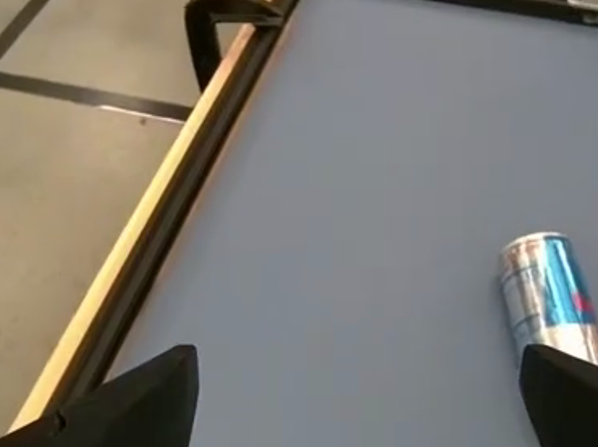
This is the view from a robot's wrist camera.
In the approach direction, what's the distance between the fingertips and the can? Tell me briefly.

21.9 cm forward.

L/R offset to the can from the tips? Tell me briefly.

Just about 14.0 cm right.

